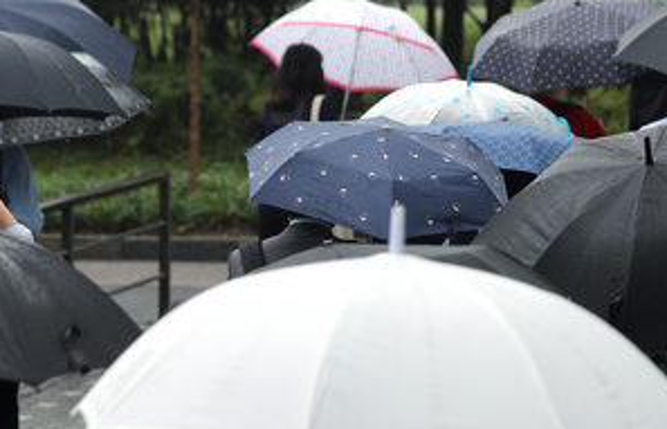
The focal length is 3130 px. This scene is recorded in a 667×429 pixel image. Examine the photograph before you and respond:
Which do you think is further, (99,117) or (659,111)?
(659,111)

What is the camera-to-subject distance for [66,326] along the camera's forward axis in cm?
641

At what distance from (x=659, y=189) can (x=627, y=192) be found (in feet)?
0.28

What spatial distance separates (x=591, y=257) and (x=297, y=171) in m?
2.46

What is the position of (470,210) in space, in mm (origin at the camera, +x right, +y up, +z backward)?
(442, 14, -10103)

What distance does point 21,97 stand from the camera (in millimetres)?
11230

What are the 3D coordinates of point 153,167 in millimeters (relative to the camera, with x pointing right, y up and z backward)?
(-2441, 641, -42577)

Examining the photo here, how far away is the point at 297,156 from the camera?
33.3ft

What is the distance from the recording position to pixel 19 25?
48.5 ft

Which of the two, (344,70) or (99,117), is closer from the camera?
(99,117)

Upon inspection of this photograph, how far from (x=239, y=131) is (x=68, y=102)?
33.9 metres

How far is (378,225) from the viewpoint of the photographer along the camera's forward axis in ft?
31.1

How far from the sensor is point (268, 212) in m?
14.5

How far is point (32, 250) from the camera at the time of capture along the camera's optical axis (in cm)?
677

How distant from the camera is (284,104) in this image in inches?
679

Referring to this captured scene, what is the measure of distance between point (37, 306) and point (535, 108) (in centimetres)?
732

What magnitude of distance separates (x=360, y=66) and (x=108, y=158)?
1012 inches

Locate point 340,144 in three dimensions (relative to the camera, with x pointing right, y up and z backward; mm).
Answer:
(22, 226, -10164)

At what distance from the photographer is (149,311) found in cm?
2489

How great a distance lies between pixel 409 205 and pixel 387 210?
0.93 ft
